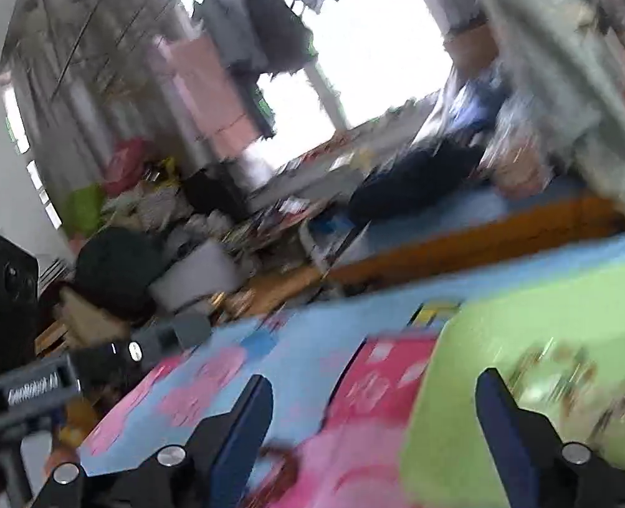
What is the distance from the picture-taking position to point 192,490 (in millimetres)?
68

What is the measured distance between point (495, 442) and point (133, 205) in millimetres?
2607

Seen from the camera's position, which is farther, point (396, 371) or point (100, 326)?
point (100, 326)

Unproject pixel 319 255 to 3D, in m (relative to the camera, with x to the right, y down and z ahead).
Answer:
(0.033, 0.009, 1.851)

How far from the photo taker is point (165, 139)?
2498mm

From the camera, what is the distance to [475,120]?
95.7 centimetres

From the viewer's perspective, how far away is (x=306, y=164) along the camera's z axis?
2.122 metres

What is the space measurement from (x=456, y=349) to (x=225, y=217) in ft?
7.512

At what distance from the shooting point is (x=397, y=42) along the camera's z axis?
173.5 centimetres

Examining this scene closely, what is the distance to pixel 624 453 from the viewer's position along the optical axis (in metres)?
0.128

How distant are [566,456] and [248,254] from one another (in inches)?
80.92

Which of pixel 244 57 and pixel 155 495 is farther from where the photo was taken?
pixel 244 57

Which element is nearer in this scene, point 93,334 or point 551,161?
point 551,161

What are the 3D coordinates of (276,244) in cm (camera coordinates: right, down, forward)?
(-18.5, -5.2, 198.2)

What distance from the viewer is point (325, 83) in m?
2.012

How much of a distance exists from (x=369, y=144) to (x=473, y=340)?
69.29 inches

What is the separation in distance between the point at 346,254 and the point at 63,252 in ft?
7.070

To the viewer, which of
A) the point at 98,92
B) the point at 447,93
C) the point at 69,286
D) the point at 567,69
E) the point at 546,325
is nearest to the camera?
the point at 546,325

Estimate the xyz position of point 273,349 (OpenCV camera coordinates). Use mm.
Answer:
(-55, 129, 511)

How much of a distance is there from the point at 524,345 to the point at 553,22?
0.318 m

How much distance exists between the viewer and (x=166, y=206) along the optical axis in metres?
2.465

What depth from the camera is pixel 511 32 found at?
0.353m

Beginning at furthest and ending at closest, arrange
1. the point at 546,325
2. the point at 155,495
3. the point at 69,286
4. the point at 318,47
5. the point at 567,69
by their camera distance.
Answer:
1. the point at 318,47
2. the point at 69,286
3. the point at 567,69
4. the point at 546,325
5. the point at 155,495
